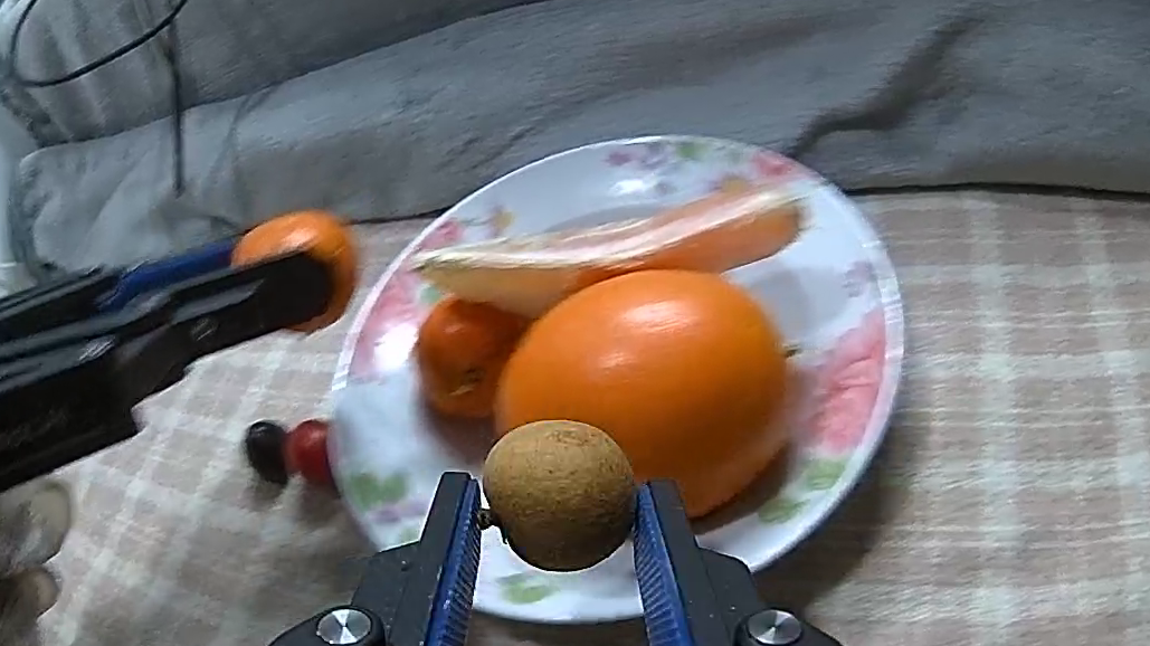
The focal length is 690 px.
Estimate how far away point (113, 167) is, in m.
0.398
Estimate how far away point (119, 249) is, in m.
0.401
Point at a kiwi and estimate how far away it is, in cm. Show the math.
Position in the image: (562, 495)
Endpoints: (531, 424), (595, 564)
Apparent span = sqrt((595 - 531)**2 + (564 - 424)**2) = 154 px
Physical span ~ 2.7 cm
Distance = focal length * physical span / apparent span = 690 * 2.7 / 154 = 12.1 cm
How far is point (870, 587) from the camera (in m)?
0.159
